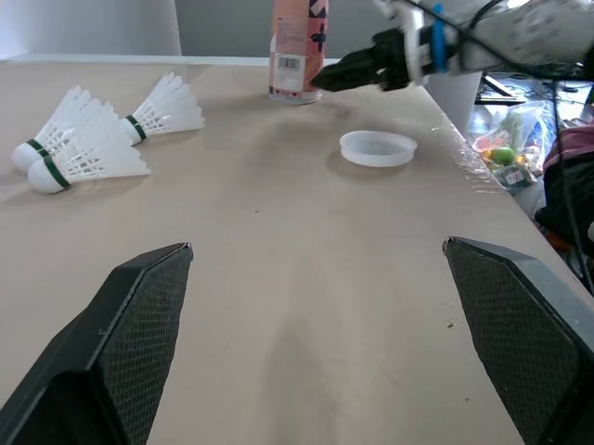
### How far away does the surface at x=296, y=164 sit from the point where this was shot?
0.317 metres

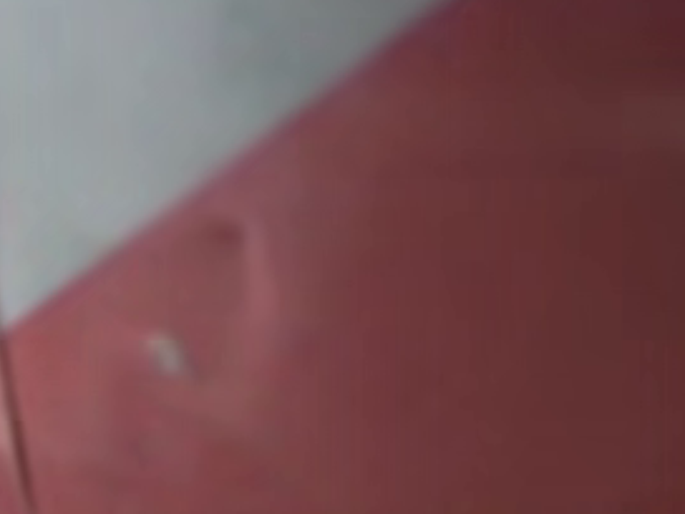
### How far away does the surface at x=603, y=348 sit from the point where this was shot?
0.052 metres

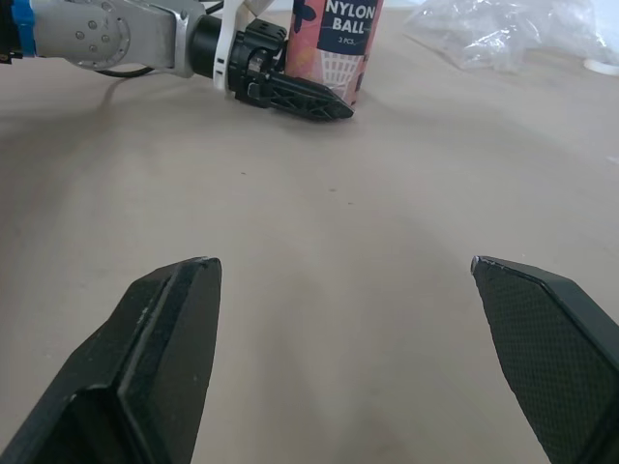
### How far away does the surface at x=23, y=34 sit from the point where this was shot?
0.253 metres

